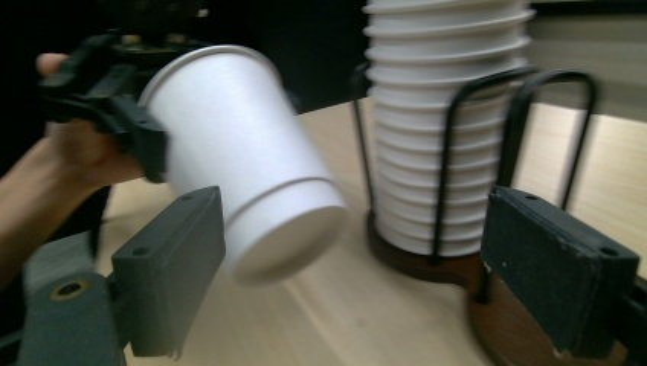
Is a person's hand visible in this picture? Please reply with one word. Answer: Yes
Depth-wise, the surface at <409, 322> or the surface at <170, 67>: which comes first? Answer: The surface at <170, 67>
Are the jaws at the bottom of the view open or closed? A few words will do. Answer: They are open.
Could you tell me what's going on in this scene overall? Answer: A gripper's two dark jaws reach in over a light wooden table, while a second dark gripping device with a hand beside it holds a tilted white cup on the left. On the right, a tall stack of white cups stands in a holder with black wire supports and a brown base. The picture is somewhat blurred, and the background at the upper left is dark.
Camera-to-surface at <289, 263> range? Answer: 156 mm
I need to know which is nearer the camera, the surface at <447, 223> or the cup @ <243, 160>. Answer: The cup @ <243, 160>
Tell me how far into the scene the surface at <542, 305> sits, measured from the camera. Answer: 77 mm
